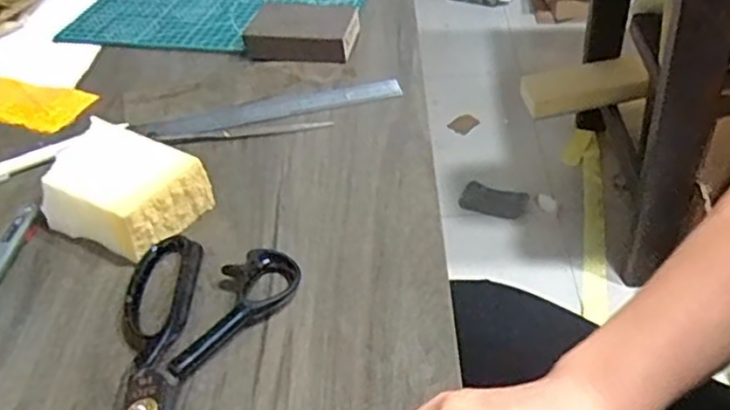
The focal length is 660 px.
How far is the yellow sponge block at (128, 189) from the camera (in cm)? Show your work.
Edge pixels: (55, 156), (199, 219)
Physical size ≈ 11.1 cm
Apparent size = √((199 - 55)² + (219 - 156)²) = 157 px
Depth = focal length · physical size / apparent size = 660 · 11.1 / 157 = 46.7 cm
